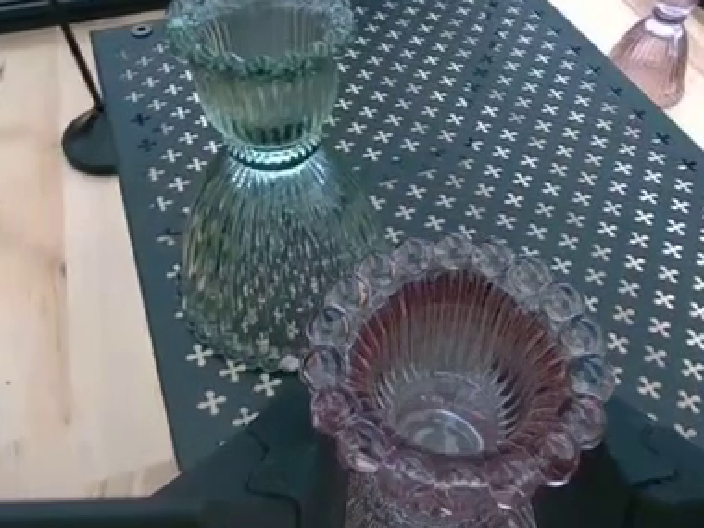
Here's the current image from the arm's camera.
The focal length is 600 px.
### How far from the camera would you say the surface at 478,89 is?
It's roughly 25.7 centimetres from the lens.

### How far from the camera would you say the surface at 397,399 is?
It's roughly 8.9 centimetres from the lens.

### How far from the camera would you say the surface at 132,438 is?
It's roughly 30.3 centimetres from the lens.

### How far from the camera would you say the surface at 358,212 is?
It's roughly 16.6 centimetres from the lens.

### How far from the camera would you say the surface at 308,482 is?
It's roughly 6.4 centimetres from the lens.

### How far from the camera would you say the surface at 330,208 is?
It's roughly 15.7 centimetres from the lens.

